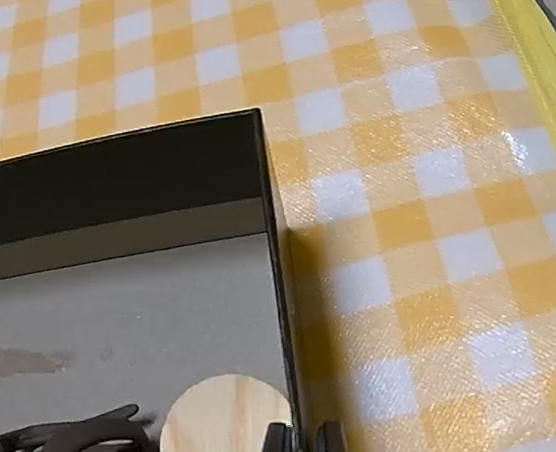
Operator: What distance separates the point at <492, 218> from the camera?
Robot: 21.7 cm
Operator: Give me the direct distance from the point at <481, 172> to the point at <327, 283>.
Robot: 7.2 cm
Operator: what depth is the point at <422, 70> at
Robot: 25.2 cm
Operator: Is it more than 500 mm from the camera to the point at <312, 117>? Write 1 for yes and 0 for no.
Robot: 0
